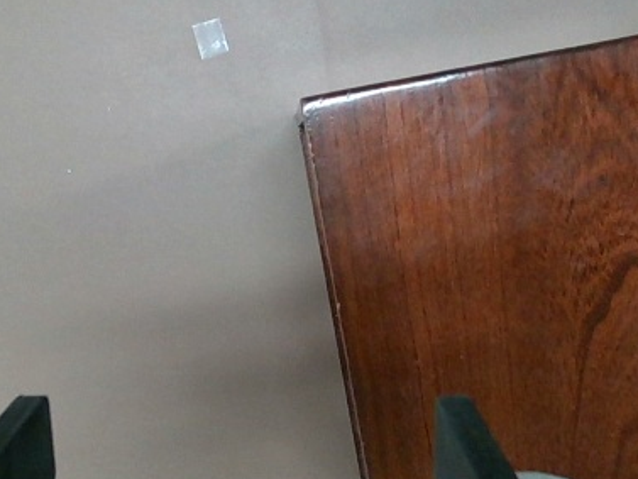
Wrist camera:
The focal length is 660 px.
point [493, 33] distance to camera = 54.8 centimetres.
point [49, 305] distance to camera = 55.7 centimetres.
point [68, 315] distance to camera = 55.9 centimetres.
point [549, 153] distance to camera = 35.4 centimetres.
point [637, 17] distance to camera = 55.4 centimetres.
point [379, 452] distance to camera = 37.3 centimetres.
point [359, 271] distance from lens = 35.7 centimetres.
